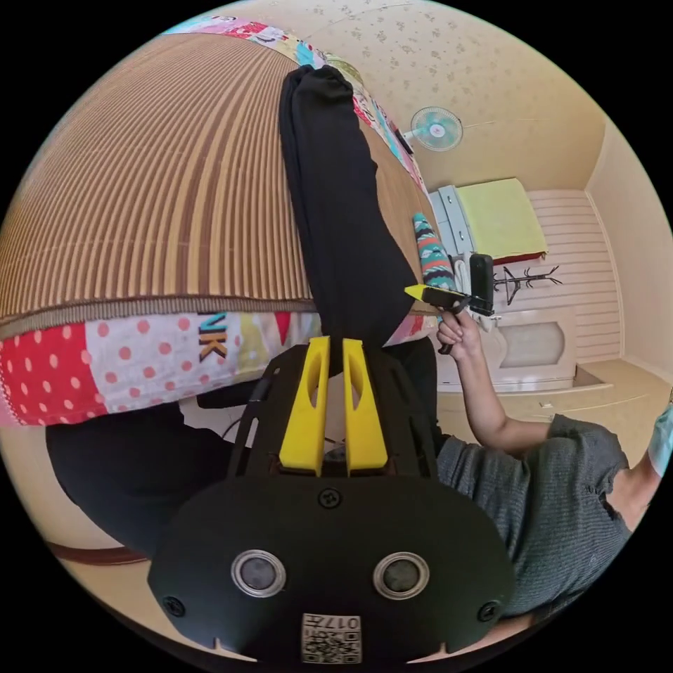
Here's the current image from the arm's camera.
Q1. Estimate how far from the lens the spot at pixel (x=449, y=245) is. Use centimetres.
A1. Roughly 187.5 centimetres.

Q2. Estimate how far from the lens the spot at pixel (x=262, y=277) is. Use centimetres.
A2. Roughly 18.8 centimetres.

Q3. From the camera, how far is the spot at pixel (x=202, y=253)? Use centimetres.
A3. Roughly 14.0 centimetres.

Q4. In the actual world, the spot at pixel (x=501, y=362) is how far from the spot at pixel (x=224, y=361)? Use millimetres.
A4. Roughly 2860 millimetres.

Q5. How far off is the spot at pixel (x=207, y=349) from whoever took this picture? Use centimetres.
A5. Roughly 15.0 centimetres.

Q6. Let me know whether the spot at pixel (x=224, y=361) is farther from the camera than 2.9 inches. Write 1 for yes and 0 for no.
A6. 1

